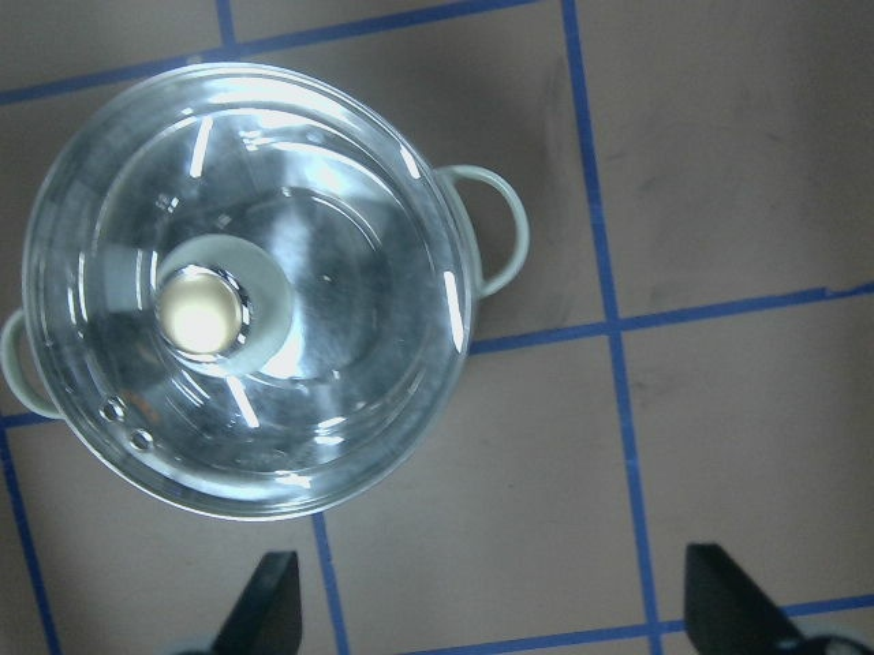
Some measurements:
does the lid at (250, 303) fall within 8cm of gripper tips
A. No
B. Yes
A. No
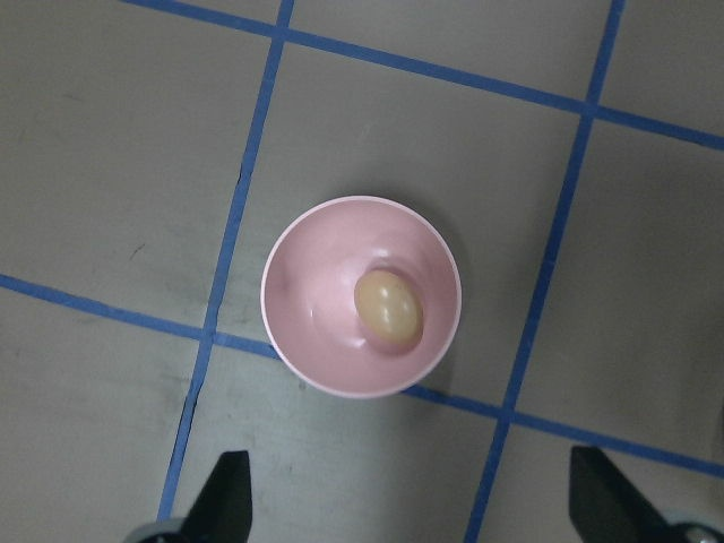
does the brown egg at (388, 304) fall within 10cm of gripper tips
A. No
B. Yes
A. No
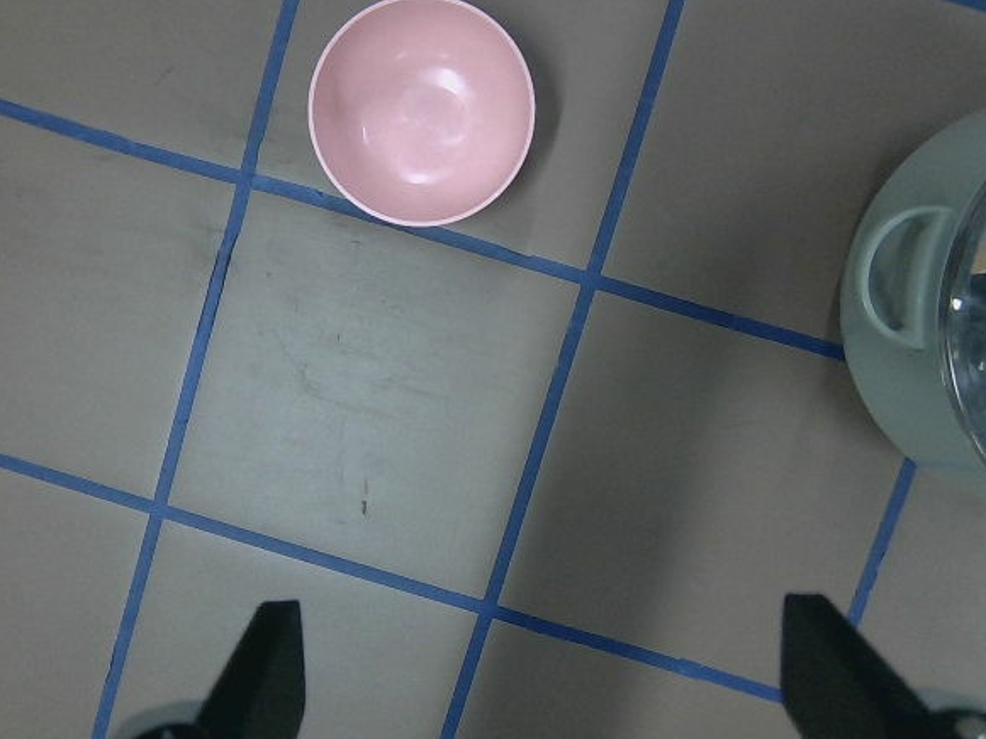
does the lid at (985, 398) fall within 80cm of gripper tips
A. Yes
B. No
A. Yes
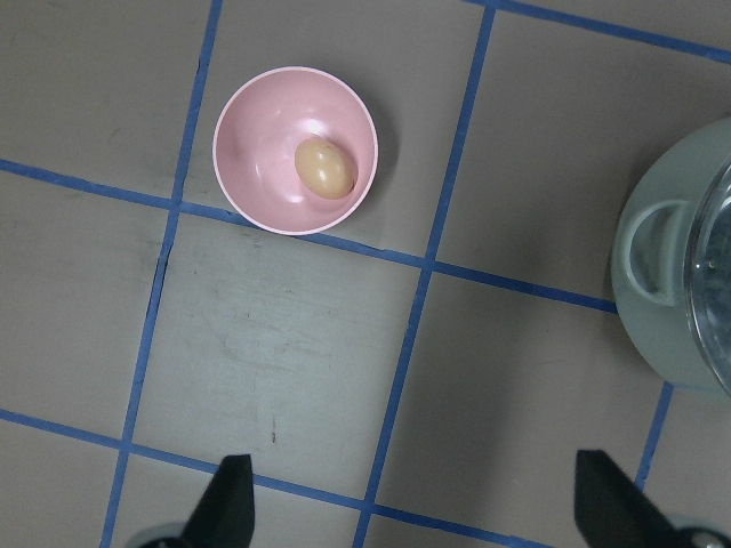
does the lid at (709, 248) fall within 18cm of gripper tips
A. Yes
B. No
B. No
